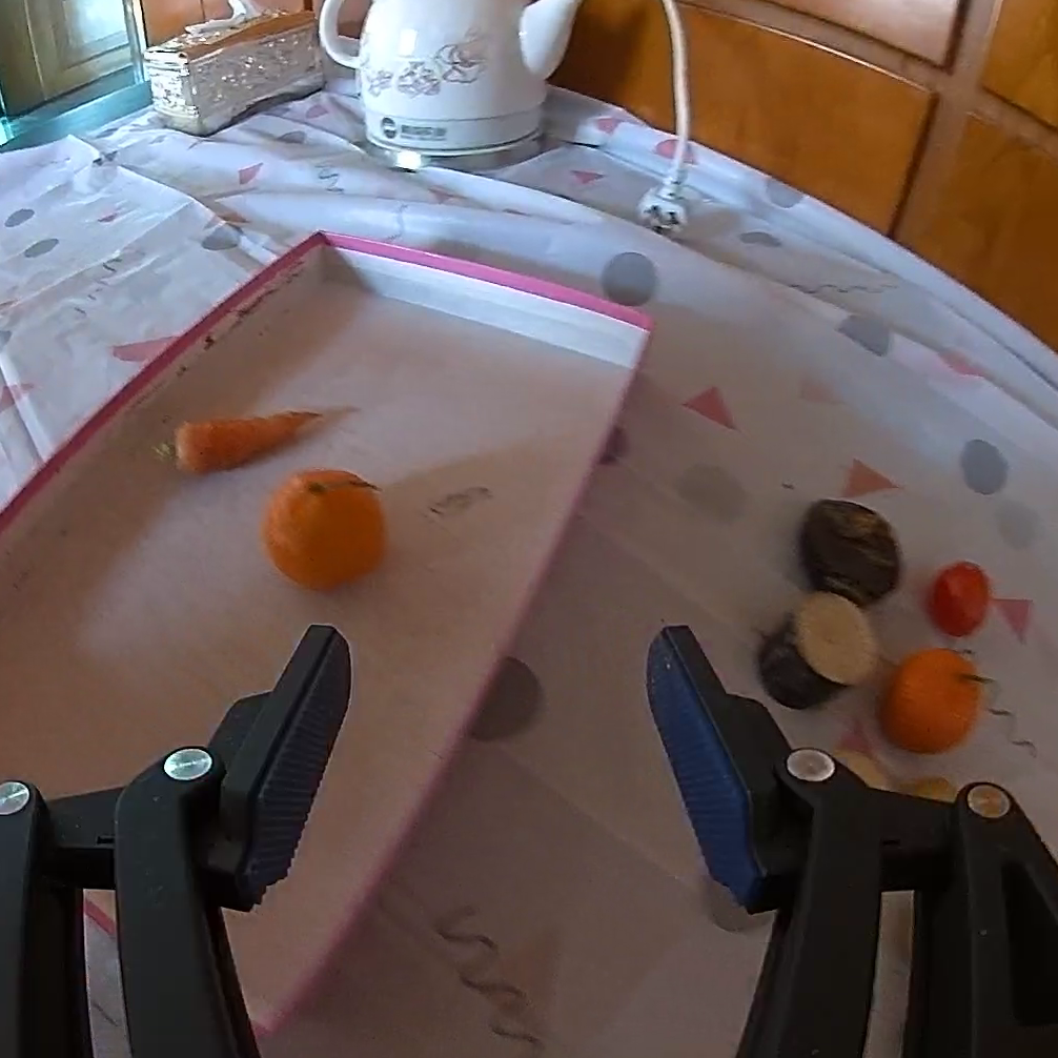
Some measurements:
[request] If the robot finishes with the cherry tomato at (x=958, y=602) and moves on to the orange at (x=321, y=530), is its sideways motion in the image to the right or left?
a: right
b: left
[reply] b
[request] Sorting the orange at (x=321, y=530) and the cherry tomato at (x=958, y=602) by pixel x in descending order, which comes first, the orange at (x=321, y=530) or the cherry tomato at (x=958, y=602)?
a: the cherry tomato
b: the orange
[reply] a
